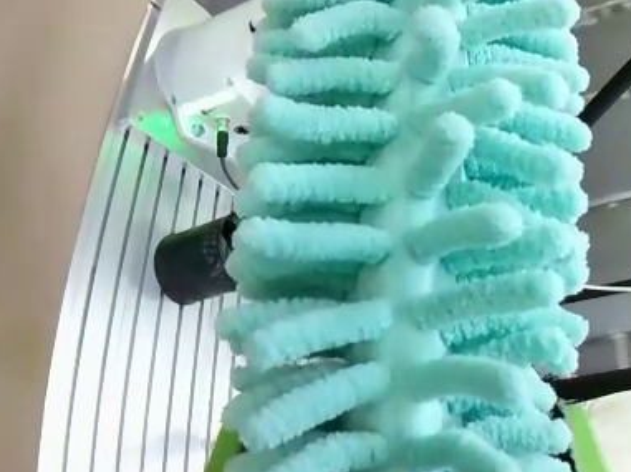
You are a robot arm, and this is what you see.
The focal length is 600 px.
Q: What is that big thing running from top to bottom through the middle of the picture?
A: It looks like a fluffy turquoise duster covered in soft, finger-like strands.
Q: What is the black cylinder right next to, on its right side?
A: It is right next to the fluffy turquoise duster.
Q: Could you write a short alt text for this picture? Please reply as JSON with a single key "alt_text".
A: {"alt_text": "A fluffy turquoise duster with finger-like bristles seen up close, in front of white slatted equipment with a green glow"}
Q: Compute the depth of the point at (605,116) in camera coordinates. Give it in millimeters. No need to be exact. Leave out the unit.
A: 2563
